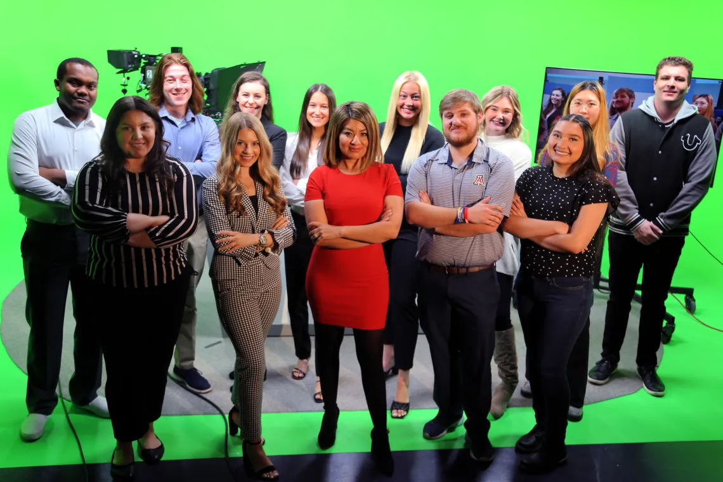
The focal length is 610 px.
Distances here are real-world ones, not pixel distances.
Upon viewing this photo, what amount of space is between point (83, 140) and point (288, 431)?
5.54 feet

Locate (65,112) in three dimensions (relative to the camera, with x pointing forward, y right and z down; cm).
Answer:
(267, -130, -56)

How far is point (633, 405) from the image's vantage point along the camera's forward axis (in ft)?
11.3

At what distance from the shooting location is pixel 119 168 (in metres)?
2.35

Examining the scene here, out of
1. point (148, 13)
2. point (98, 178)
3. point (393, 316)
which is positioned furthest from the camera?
point (148, 13)

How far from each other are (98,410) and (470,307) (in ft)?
6.56

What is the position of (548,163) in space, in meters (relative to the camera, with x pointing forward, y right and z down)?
(2.79, 0.85, -0.35)

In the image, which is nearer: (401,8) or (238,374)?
(238,374)

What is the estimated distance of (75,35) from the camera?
4.78m

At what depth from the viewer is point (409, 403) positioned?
3.34m

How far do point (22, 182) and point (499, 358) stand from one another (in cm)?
242

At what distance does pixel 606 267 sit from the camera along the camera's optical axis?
6000mm

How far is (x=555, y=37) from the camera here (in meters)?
5.33

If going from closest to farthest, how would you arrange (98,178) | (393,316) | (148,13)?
(98,178), (393,316), (148,13)

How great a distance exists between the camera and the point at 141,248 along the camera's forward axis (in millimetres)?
2445

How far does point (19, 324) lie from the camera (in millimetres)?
4273

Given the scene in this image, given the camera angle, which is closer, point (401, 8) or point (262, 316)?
point (262, 316)

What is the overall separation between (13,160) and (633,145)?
3.21m

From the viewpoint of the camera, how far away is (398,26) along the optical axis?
5242 millimetres

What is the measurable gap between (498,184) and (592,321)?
103 inches

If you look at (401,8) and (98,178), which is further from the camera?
(401,8)

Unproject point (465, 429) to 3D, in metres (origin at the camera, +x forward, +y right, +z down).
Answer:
(2.98, 0.51, 0.92)

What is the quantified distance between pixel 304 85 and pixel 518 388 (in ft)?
10.4
